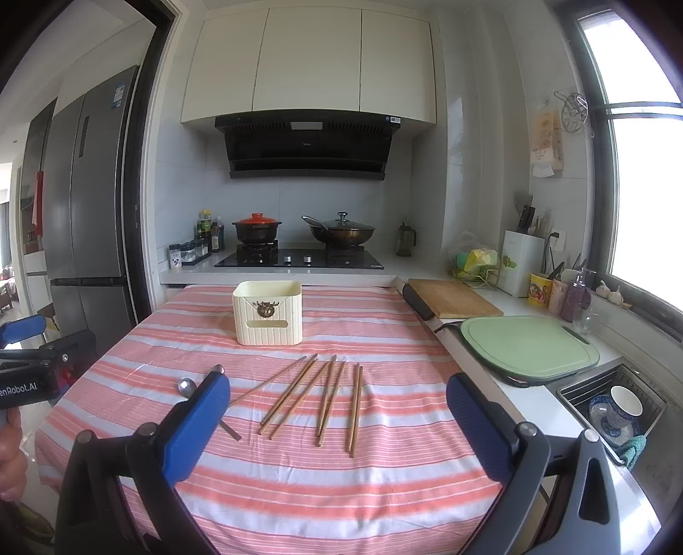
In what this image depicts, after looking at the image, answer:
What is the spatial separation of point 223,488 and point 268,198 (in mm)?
1482

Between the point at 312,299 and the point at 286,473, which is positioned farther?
the point at 312,299

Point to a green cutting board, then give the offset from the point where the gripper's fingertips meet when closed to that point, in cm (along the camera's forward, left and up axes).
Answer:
(527, 346), offset (34.6, -43.3, -8.0)

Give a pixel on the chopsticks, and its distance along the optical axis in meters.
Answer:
[326,395], 0.449 meters

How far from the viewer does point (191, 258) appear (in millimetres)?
1106

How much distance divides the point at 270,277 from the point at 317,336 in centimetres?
43.8

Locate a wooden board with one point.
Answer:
[452,296]

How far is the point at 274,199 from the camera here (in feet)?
4.772

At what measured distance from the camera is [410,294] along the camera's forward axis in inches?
33.96

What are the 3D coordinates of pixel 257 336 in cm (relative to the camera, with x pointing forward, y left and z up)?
(59.3, 18.8, -9.6)

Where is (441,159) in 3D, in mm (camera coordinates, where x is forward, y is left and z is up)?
(1027, -482, 625)

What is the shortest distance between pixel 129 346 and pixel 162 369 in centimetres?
17.5

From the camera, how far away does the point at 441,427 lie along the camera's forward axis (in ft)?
1.209

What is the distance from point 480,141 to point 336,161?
2.512ft

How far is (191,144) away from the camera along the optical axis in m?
1.084

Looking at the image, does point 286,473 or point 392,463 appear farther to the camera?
point 392,463

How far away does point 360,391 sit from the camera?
46.4cm

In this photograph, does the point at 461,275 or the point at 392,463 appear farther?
the point at 461,275

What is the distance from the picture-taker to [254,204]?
1.453m

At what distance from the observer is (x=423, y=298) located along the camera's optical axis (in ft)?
2.517
